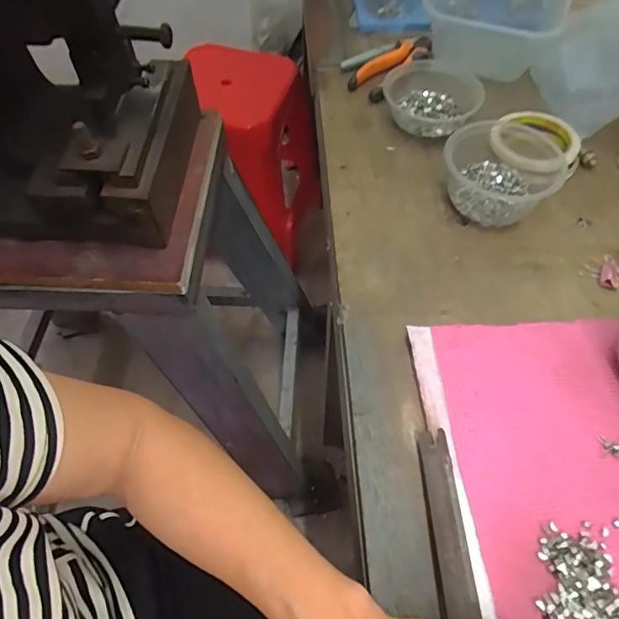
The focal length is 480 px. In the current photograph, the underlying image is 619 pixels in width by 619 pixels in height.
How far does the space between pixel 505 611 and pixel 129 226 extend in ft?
1.548

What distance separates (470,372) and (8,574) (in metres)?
0.338

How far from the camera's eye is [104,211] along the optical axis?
0.497 m

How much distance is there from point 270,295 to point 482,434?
724 mm

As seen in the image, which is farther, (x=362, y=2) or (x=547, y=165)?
(x=362, y=2)

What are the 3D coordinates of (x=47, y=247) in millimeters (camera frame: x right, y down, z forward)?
(-290, -68, 532)

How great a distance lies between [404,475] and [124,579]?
0.268m

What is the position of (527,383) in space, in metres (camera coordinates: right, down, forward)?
(0.182, 0.061, 0.400)

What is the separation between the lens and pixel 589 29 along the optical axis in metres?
0.586

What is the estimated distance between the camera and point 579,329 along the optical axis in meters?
0.429

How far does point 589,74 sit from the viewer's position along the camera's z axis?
57.3cm

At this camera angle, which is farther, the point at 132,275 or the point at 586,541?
the point at 132,275

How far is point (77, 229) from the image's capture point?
20.35 inches

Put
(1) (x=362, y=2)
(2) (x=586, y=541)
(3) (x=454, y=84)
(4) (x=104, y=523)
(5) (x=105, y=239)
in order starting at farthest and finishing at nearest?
(1) (x=362, y=2) > (3) (x=454, y=84) > (5) (x=105, y=239) > (4) (x=104, y=523) > (2) (x=586, y=541)

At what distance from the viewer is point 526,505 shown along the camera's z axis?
0.349 meters

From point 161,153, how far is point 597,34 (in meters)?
0.532

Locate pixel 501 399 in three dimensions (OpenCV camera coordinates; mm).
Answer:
(157, 73, 393)

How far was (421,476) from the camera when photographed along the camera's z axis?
0.365m

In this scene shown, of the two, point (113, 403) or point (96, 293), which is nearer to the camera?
point (113, 403)

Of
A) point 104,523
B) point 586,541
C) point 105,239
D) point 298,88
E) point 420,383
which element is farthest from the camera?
point 298,88

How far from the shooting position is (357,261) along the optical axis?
1.577 feet

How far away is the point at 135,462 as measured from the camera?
1.053 feet

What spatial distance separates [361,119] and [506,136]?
17.4cm
